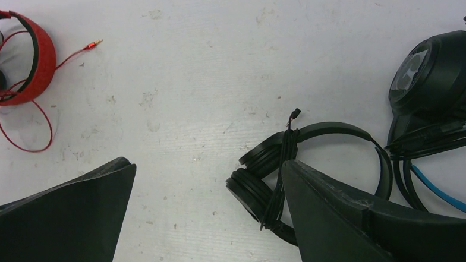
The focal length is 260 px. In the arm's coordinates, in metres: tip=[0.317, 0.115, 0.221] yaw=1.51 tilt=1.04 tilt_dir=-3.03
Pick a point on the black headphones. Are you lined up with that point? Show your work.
Black headphones: at (246, 185)
Spot straight below the gripper: (247, 165)
Offset right in the image ≈ -0.001 m
Offset up in the image ≈ -0.022 m
Image right, in the arm's axes = (cos(yaw), sin(yaw)) = (cos(1.51), sin(1.51)) = (0.061, 0.998)
Image up, in the arm's axes = (-sin(yaw), cos(yaw)) = (-0.998, 0.061)
Move = offset right × image right + offset up × image up = -0.001 × (0.061, 0.998) + (-0.022) × (-0.998, 0.061) = (0.022, -0.002) m
New position = tip + move = (0.317, 0.115) + (0.022, -0.002) = (0.339, 0.113) m
Distance to move = √(0.022² + (-0.002)²) = 0.022 m
Lined up (within 0.02 m)? 0.022 ≥ 0.02, so no
